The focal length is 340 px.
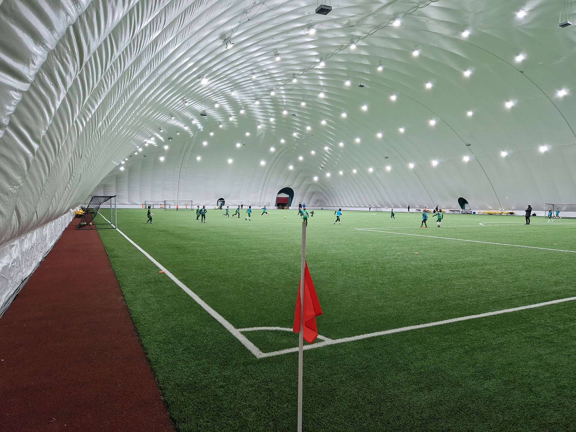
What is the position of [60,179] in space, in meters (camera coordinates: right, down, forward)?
(-4.98, -0.80, 7.44)

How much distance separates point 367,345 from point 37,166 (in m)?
5.10

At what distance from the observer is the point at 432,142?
146 ft

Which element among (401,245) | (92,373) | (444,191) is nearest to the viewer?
(92,373)

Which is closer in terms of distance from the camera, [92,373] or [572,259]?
[92,373]

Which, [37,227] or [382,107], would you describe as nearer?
[37,227]

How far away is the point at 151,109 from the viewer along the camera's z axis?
75.7 feet

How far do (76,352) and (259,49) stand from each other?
24.1 m

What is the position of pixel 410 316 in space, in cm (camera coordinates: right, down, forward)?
(214, 176, 596)

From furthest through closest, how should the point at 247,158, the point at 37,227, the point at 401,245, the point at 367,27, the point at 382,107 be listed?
the point at 247,158 → the point at 382,107 → the point at 367,27 → the point at 401,245 → the point at 37,227

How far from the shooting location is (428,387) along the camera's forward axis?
12.1 feet

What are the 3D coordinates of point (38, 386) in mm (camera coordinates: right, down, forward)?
(-2777, 1898, 3793)

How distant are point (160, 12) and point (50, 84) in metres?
6.98

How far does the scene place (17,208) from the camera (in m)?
4.96

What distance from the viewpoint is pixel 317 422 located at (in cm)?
310

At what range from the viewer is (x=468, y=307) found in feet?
21.2

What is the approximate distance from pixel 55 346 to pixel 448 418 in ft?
16.7

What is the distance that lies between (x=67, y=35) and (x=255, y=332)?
4.31 meters

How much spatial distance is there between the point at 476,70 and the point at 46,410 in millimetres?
37428

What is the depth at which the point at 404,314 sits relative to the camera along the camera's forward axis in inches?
240

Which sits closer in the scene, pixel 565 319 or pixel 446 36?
pixel 565 319

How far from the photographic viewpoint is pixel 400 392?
140 inches

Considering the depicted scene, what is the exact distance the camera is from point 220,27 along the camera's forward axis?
59.2ft
